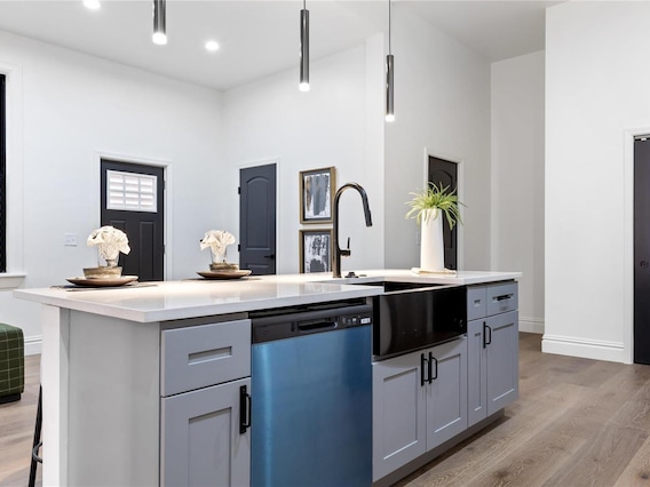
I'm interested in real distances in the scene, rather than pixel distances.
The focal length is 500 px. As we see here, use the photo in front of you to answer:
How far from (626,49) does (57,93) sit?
205 inches

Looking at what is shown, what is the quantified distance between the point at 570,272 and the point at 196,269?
4162 mm

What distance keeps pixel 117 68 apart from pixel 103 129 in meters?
0.71

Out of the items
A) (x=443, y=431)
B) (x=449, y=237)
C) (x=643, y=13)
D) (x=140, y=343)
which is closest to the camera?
(x=140, y=343)

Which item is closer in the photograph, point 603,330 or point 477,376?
point 477,376

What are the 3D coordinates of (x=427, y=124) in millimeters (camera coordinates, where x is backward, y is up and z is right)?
(-4976, 1190, 1019)

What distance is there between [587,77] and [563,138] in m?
0.56

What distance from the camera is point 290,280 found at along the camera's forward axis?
246cm

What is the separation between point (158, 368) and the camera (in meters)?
1.30

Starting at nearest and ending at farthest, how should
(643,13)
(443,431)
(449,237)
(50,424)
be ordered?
(50,424), (443,431), (643,13), (449,237)

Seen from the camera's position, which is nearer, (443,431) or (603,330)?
(443,431)

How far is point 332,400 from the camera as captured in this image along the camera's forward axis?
1.76 metres

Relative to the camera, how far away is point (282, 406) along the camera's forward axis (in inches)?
62.0

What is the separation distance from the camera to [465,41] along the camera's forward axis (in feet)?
17.9

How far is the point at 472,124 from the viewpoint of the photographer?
18.7ft

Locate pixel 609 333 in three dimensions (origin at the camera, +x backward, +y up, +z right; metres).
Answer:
(-4.38, -0.79, 2.48)

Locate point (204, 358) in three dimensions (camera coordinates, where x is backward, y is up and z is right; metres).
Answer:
(-1.39, -0.32, -0.34)

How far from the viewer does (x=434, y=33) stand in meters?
5.05

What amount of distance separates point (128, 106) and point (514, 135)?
173 inches

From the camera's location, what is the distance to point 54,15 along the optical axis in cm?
424

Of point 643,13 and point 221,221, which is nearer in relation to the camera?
point 643,13

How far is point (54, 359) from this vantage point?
165cm

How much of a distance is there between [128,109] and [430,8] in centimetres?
330
